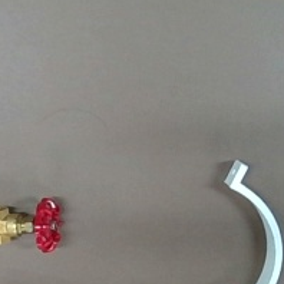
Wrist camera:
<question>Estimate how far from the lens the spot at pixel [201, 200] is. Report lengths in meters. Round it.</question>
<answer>0.56 m</answer>
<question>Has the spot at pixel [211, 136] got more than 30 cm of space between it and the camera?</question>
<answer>Yes</answer>
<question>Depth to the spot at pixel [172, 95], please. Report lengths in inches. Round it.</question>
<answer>22 in</answer>
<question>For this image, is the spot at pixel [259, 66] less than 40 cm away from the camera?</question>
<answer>No</answer>
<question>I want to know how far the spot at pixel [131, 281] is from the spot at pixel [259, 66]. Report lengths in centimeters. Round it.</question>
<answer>25 cm</answer>
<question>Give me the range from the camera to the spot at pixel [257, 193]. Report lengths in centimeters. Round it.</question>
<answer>57 cm</answer>
